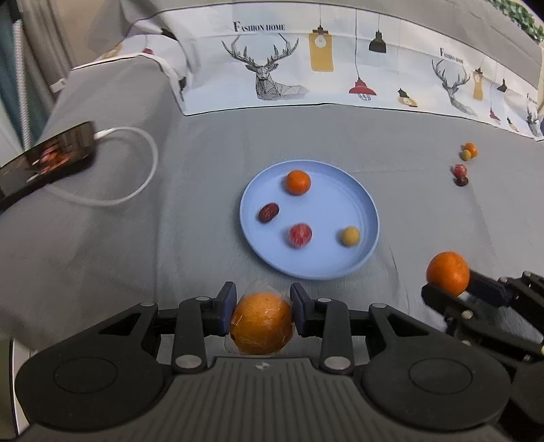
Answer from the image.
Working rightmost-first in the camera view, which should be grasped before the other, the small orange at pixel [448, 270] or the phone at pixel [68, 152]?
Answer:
The small orange.
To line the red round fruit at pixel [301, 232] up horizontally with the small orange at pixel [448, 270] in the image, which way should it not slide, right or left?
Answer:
Left.
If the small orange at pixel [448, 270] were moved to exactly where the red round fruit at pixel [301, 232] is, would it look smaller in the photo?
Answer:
Yes.
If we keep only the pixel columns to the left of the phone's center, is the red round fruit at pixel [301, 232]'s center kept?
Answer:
No.
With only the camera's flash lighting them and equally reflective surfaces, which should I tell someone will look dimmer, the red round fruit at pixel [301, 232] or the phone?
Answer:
The red round fruit.
